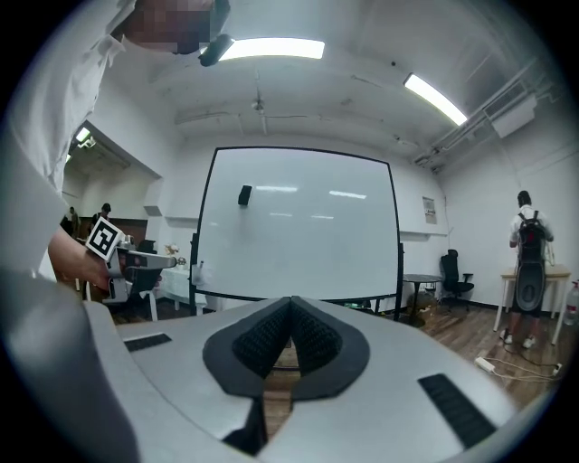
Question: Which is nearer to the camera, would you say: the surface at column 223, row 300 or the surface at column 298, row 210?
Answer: surface at column 298, row 210

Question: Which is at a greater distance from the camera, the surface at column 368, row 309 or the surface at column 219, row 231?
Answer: surface at column 368, row 309

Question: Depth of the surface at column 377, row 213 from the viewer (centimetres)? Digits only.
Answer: 77

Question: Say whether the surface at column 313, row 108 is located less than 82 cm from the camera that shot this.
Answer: No.

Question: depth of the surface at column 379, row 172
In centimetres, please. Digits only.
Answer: 82

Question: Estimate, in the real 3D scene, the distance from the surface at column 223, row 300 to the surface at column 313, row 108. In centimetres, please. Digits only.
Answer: 345

